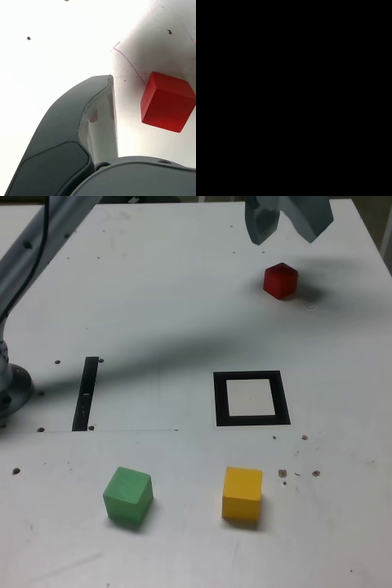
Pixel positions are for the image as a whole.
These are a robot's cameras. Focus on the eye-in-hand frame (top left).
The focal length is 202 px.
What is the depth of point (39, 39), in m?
0.206
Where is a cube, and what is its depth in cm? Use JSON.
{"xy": [168, 101], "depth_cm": 18.2}
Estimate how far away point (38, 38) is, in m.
0.206
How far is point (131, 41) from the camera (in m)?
0.198
